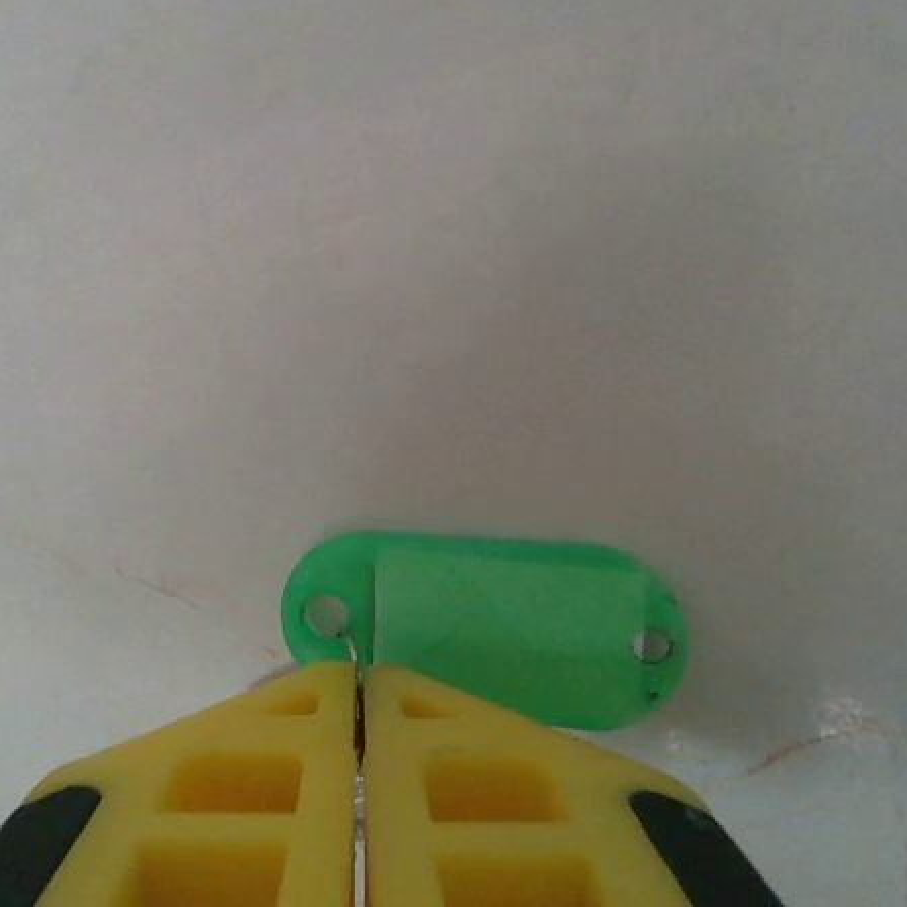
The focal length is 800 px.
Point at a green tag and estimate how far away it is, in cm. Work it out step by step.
Position in the image: (563, 632)
Opposite edges: (285, 586), (685, 653)
Span in pixels = √((685 - 285)² + (653 - 586)²) = 406 px
Physical span ≈ 4.9 cm
Depth = focal length × physical span / span in pixels = 800 × 4.9 / 406 = 9.7 cm
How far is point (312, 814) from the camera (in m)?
0.061
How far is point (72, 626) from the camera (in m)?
0.120
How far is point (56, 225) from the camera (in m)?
0.108
